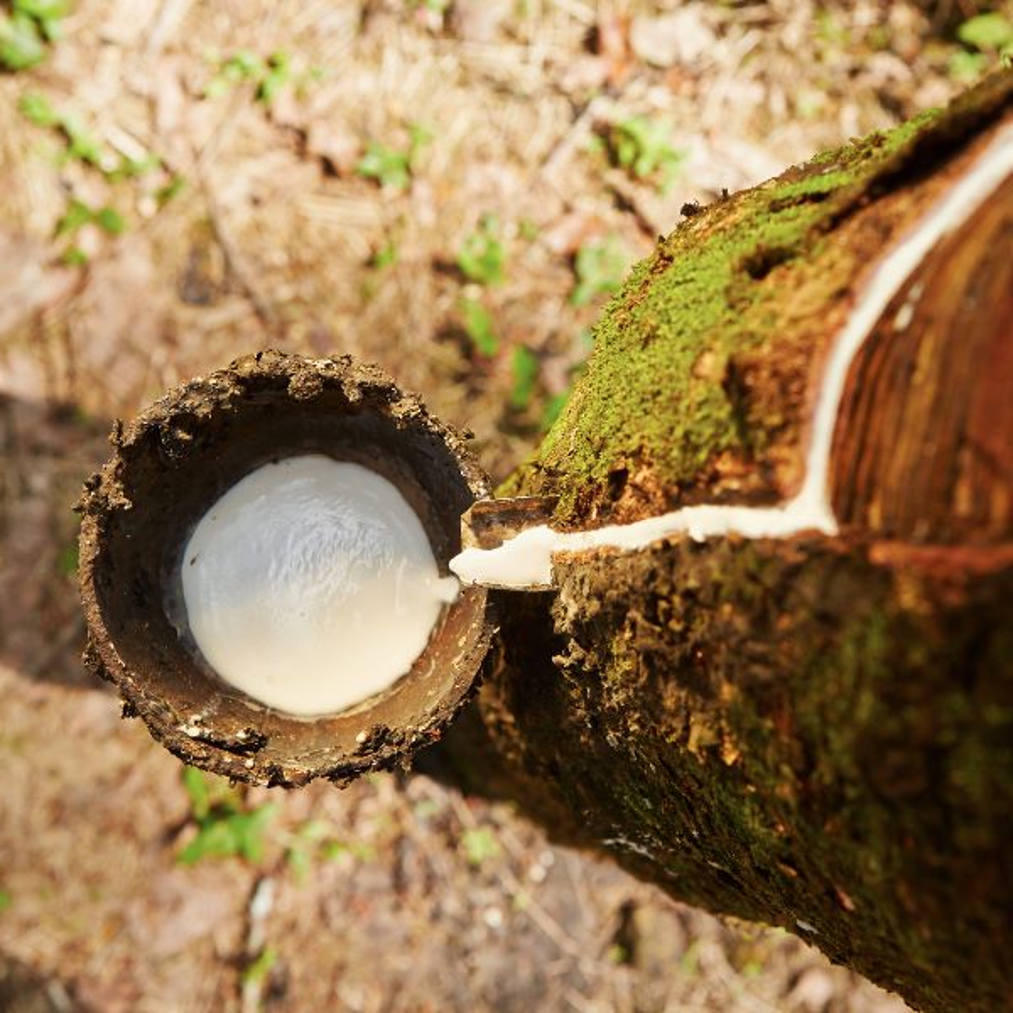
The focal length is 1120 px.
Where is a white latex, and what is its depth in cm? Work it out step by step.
Position in the image: (311, 586)
Edges: (183, 576), (456, 593)
Apparent size = sqrt((456 - 183)^2 + (593 - 576)^2) = 274 px
Real size ≈ 8.5 cm
Distance from the camera = focal length * real size / apparent size = 1120 * 8.5 / 274 = 34.7 cm
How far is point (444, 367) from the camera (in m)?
0.52
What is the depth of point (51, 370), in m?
0.50
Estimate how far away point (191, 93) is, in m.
0.51
